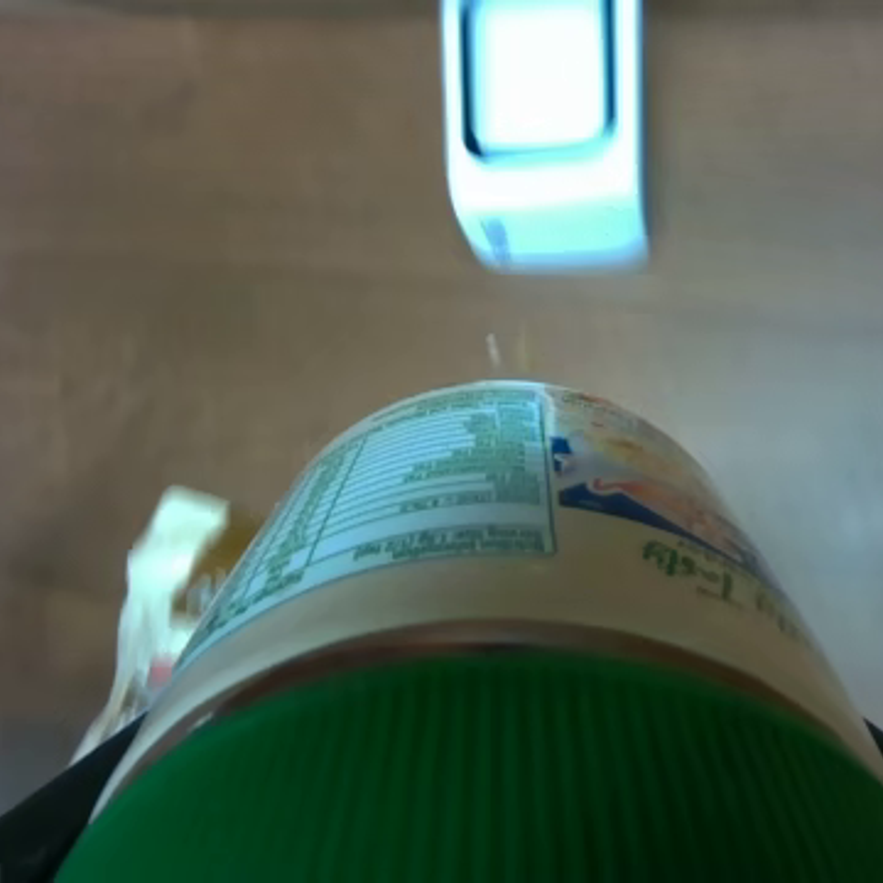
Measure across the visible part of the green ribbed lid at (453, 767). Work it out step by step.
Actual span ≈ 5.3 cm
Opposite edges: (150, 767), (859, 767)
Apparent span = 859 - 150 = 709 px
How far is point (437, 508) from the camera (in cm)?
7.1
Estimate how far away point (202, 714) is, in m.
0.06
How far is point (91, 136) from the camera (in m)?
0.53
